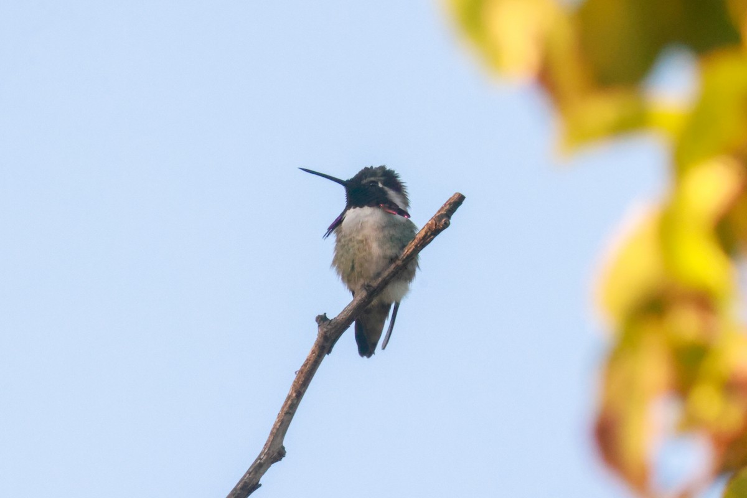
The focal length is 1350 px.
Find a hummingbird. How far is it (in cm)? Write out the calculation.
Position in the image: (372, 246)
Edges: (370, 165), (372, 354)
Size in pixels = sqrt((372 - 370)**2 + (354 - 165)**2) = 189 px
Actual size ~ 6.5 cm
Distance from the camera = focal length * actual size / size in pixels = 1350 * 6.5 / 189 = 46.4 cm
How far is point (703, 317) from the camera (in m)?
0.185
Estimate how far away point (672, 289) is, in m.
0.185
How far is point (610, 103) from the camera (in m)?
0.184
